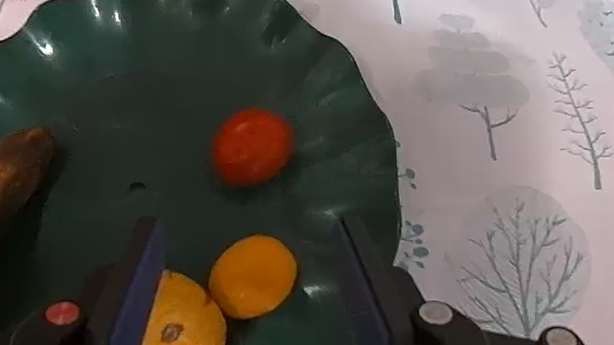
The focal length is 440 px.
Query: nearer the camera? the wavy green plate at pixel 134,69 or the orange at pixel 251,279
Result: orange
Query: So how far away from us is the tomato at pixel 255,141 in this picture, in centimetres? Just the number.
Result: 19.1
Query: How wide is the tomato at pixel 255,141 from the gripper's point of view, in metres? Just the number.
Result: 0.035
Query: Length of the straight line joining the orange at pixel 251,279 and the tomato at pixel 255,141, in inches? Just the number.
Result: 2.3
